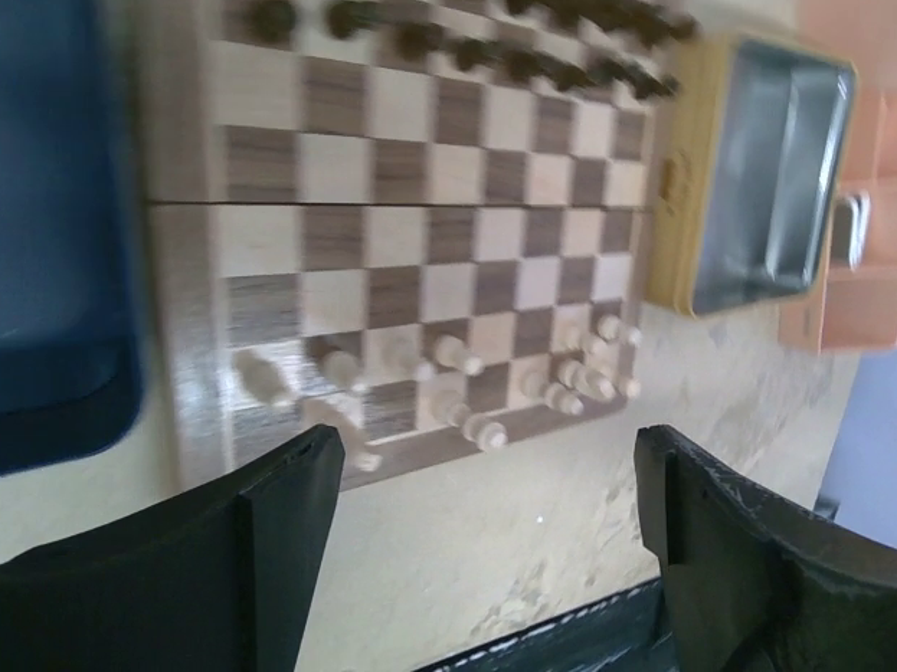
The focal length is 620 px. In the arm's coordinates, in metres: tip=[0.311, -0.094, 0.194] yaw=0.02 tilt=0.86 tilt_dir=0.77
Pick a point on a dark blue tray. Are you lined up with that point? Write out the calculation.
Dark blue tray: at (25, 315)
Spot straight below the gripper: (271, 309)
Error right in the image: about -0.082 m
Error up in the image: about 0.007 m
Image right, in the arm's axes = (cos(yaw), sin(yaw)) = (cos(0.02), sin(0.02)) = (1.000, 0.020)
Image up, in the arm's axes = (-sin(yaw), cos(yaw)) = (-0.020, 1.000)
Move = error right * image right + error up * image up = -0.082 * (1.000, 0.020) + 0.007 * (-0.020, 1.000) = (-0.082, 0.005) m
Target = tip + move = (0.311, -0.094) + (-0.082, 0.005) = (0.229, -0.089) m
Distance to move = sqrt((-0.082)^2 + 0.005^2) = 0.082 m
Lined up (within 0.02 m)? 0.082 >= 0.02, so no
